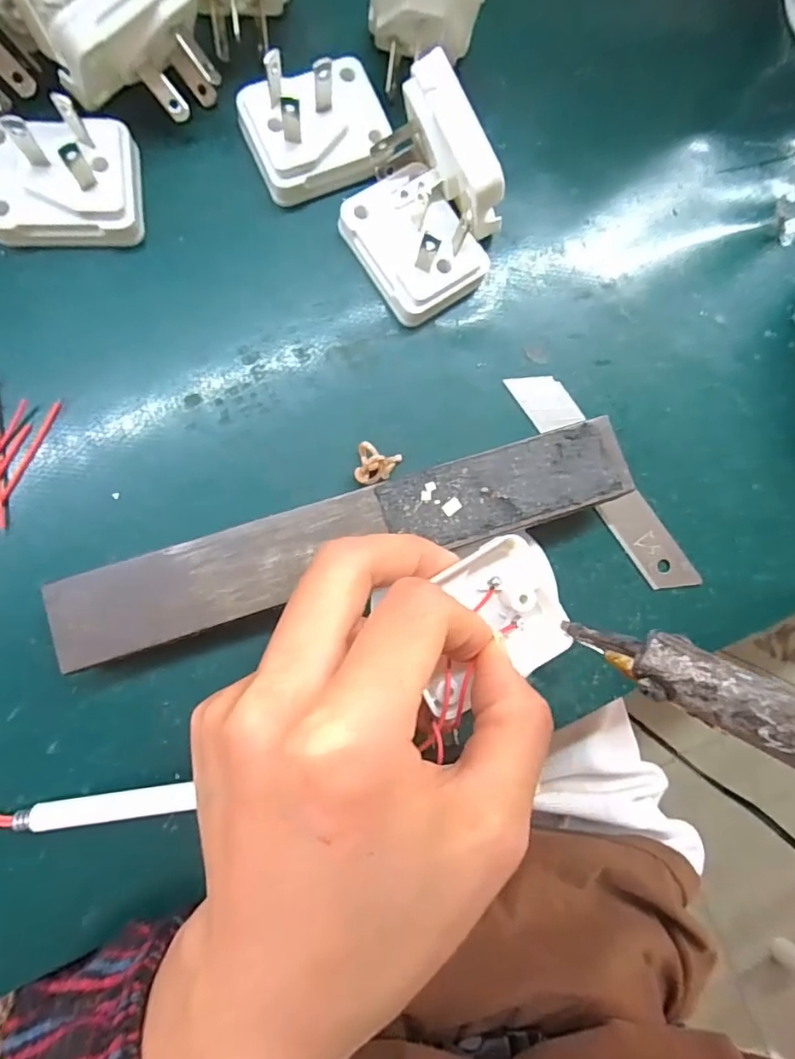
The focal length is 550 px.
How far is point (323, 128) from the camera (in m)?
0.176
